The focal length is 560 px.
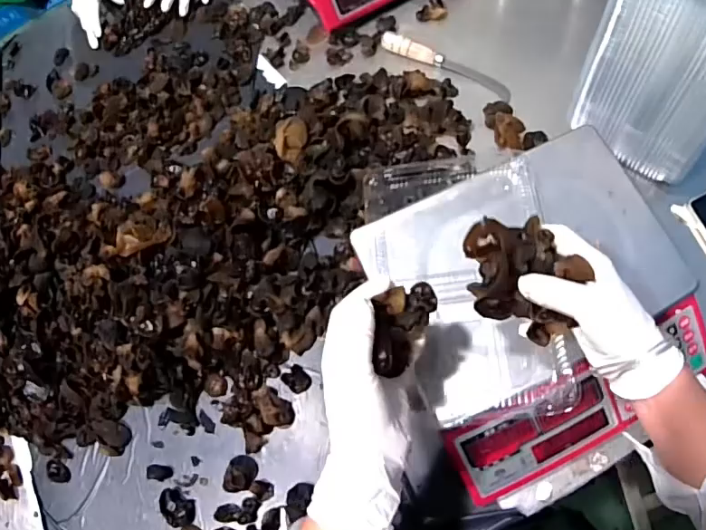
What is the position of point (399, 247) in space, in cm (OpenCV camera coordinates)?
(4.6, -1.7, 55.2)

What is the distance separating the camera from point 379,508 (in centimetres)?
36.5

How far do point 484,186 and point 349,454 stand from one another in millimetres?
315

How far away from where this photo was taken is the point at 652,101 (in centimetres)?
53.5

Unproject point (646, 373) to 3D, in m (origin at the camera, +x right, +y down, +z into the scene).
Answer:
(0.205, 0.085, 0.356)

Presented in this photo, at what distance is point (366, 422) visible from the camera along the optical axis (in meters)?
0.37

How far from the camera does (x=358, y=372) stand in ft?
1.24

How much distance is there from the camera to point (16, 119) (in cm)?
86.2

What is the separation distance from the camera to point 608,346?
0.36m

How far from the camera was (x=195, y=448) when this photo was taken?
62.5cm

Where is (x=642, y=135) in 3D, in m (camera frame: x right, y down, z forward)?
(0.342, -0.146, 0.585)

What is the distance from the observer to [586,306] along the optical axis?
1.191 feet

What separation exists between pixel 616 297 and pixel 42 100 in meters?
0.94

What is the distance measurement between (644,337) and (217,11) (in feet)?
2.69

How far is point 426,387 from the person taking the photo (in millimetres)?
512
